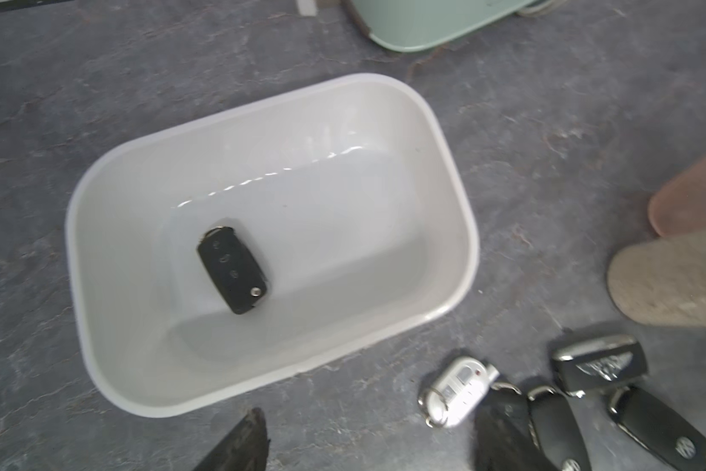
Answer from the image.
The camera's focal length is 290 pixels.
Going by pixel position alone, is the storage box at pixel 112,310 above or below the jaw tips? above
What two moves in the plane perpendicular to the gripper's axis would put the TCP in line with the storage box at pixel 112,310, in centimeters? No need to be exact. left by 17, then down by 3
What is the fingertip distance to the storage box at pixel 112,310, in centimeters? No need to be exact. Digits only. 20
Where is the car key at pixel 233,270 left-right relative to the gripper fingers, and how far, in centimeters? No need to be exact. left by 11
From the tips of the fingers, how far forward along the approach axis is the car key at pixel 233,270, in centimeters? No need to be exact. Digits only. 13
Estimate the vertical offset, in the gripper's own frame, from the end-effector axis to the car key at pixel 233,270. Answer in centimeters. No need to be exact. down by 2
